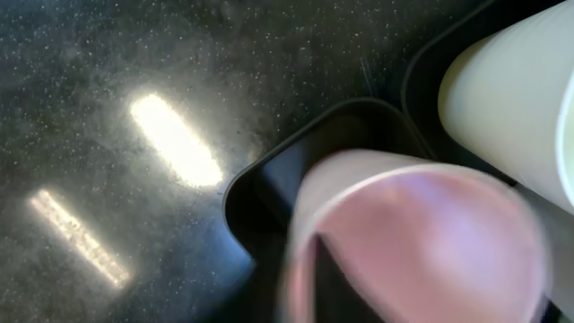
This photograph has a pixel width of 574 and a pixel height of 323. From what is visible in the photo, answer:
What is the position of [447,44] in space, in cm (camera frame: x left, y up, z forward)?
(-8.5, 6.0, 14.6)

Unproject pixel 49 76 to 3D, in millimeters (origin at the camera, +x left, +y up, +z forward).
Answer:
(123, 46, 154)

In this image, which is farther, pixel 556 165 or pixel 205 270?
pixel 205 270

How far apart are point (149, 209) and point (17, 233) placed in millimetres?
82

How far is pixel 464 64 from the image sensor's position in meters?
0.128

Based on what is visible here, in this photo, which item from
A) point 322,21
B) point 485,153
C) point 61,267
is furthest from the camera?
point 61,267

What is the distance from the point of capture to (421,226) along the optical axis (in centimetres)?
10.6

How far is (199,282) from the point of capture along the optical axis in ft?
0.600

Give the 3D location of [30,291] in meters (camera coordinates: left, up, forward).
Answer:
(0.158, -0.081, 0.182)

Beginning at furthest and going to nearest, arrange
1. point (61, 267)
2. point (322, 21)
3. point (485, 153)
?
point (61, 267)
point (322, 21)
point (485, 153)

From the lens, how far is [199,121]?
160 millimetres

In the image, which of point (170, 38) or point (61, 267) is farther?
point (61, 267)

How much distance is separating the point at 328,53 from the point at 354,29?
18 millimetres

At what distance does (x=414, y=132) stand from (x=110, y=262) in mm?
193

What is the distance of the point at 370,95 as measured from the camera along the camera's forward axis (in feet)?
0.515

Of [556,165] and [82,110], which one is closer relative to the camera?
[556,165]

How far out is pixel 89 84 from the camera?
0.508ft

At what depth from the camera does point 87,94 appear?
0.512 feet

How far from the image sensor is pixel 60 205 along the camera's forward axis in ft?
0.556

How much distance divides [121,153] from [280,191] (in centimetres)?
9.2

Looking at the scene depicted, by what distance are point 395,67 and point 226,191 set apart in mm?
115

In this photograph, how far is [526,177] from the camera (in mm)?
93

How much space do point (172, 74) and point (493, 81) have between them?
0.472 feet
